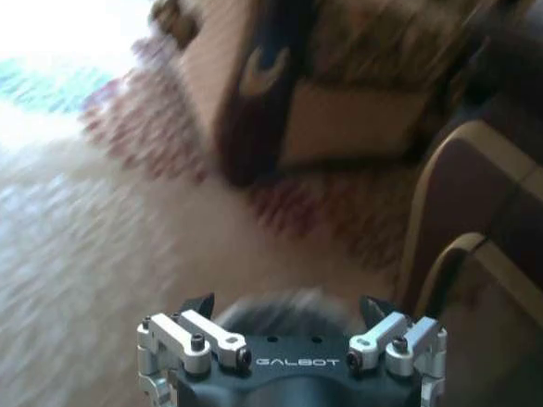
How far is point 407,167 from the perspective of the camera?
1.119 meters

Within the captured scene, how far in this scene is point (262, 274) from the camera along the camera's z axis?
69.9 centimetres

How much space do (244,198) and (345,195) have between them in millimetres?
313

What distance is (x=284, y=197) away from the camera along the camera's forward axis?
2.922ft

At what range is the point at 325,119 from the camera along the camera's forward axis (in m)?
0.847

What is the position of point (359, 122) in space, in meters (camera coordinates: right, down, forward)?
(0.266, -0.183, 0.904)

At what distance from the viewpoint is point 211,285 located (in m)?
0.646

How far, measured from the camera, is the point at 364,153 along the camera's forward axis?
0.989m

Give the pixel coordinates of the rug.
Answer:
(83,217)

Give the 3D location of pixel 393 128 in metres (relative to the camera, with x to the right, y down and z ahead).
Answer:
(0.398, -0.186, 0.981)

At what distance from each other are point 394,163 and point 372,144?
0.517 ft

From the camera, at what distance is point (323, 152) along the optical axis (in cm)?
90.8

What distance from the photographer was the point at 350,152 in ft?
3.142
